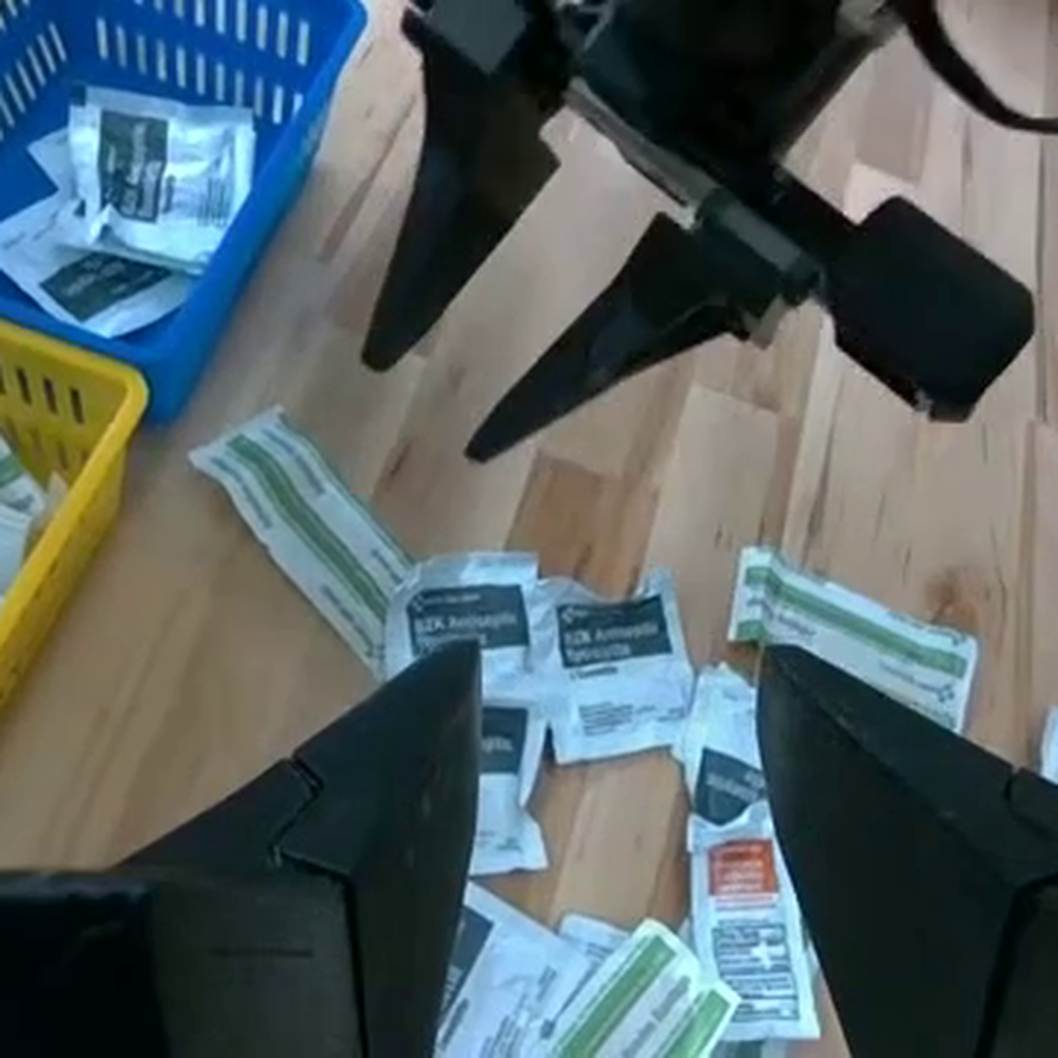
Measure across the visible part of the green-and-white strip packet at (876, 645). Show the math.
Physical size ~ 8.5 cm
Opposite edges: (737, 588), (971, 684)
Apparent size = sqrt((971 - 737)**2 + (684 - 588)**2) = 253 px
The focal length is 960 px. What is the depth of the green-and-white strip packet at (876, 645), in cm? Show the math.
Distance = focal length * physical size / apparent size = 960 * 8.5 / 253 = 32.3 cm
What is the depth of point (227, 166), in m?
0.30
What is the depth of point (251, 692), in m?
0.26
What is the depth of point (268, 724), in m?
0.26
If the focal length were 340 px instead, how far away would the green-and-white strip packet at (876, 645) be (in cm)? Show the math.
Distance = focal length * physical size / apparent size = 340 * 8.5 / 253 = 11.4 cm
